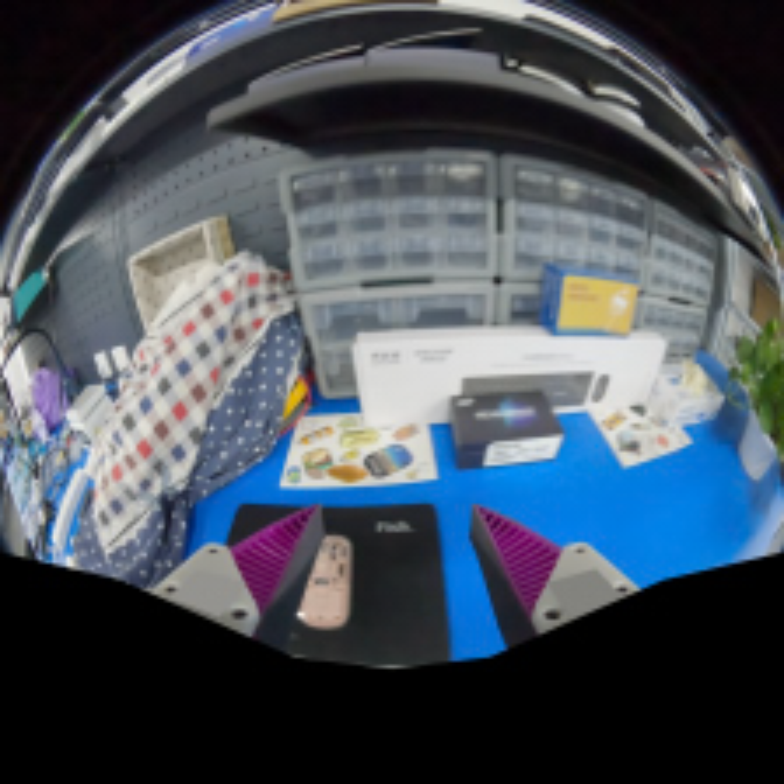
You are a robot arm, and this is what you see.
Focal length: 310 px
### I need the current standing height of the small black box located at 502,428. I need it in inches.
2.2

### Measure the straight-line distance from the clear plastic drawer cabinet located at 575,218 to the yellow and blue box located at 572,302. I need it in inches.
5.4

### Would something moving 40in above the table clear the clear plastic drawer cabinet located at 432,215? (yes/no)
Yes

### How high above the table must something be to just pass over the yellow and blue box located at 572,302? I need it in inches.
9.1

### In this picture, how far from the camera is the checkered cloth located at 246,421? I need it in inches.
15.3

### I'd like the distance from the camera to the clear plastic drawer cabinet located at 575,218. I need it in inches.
13.0

